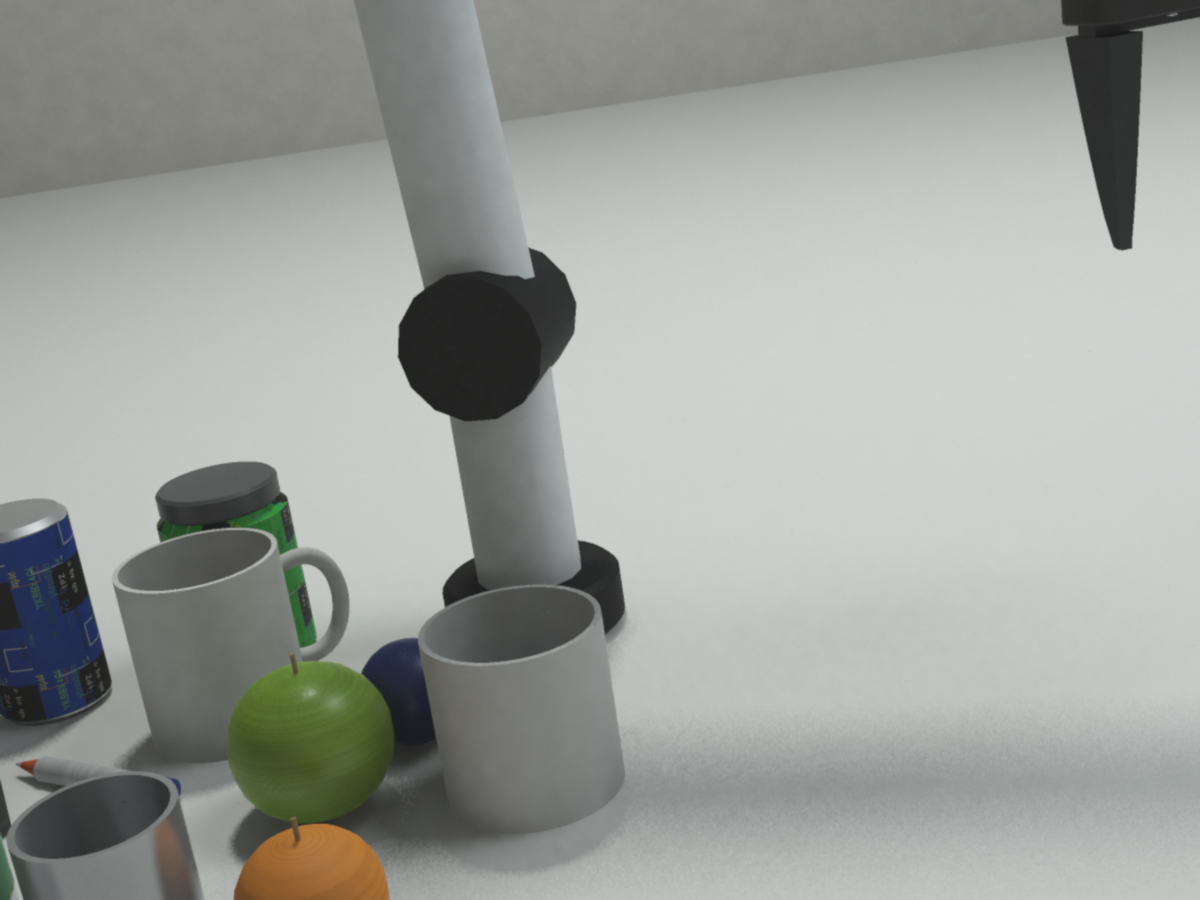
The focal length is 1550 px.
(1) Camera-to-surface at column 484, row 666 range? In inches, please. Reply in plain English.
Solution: The scene depth at the surface at column 484, row 666 is 27.8 inches.
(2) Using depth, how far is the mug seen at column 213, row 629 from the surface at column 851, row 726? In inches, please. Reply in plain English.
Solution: The straight-line distance between the mug seen at column 213, row 629 and the surface at column 851, row 726 is 13.3 inches.
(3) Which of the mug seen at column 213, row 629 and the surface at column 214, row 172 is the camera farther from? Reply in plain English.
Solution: Checking the mug seen at column 213, row 629 against the surface at column 214, row 172, the farther from the camera turns out to be the surface at column 214, row 172.
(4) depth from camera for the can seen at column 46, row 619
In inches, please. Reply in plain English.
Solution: In camera coordinates, the can seen at column 46, row 619 has a depth of 35.3 inches.
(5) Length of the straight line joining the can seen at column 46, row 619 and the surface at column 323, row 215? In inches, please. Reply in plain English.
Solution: Going straight from the can seen at column 46, row 619 to the surface at column 323, row 215 covers 74.4 inches.
